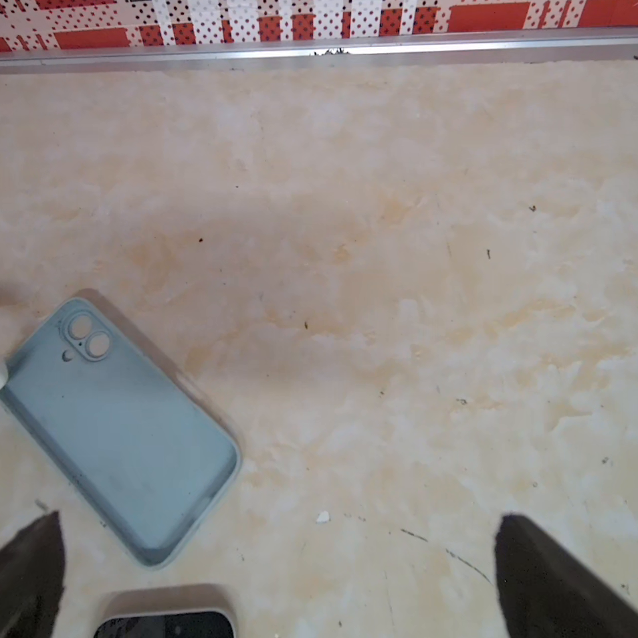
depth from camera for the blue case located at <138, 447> Around 25.9 centimeters
